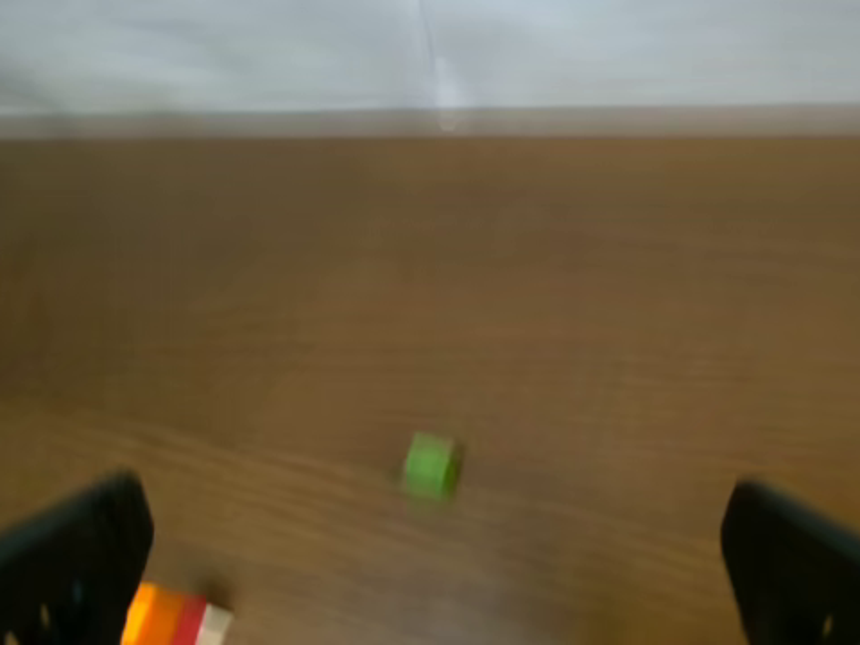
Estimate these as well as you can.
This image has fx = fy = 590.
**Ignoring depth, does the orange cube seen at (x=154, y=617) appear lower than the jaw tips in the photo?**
Yes.

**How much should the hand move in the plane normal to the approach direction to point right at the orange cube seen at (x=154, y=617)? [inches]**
Left: 5.7 inches and down: 7.9 inches.

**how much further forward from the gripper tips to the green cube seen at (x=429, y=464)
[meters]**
0.211 meters.

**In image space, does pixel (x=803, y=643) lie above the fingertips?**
No.

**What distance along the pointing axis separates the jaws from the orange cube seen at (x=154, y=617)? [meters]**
0.118 meters.

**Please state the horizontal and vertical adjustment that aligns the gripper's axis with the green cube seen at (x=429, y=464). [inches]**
Left: 0.3 inches and down: 6.9 inches.

